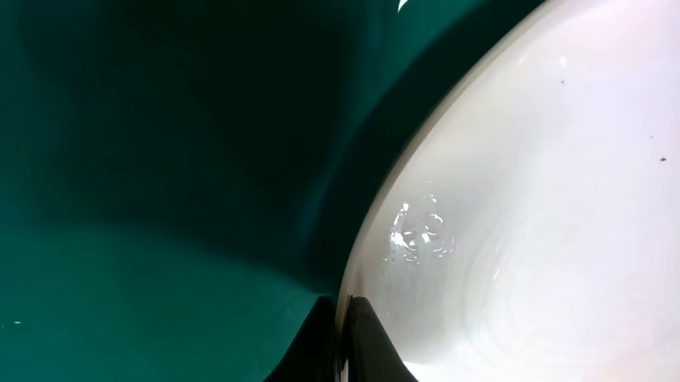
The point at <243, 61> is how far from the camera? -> about 7.7 centimeters
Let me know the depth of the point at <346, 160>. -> about 8.7 centimeters
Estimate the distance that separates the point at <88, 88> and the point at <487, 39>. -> about 9.1 centimeters
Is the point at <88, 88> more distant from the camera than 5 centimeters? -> yes
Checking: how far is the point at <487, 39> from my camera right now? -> about 7.7 centimeters
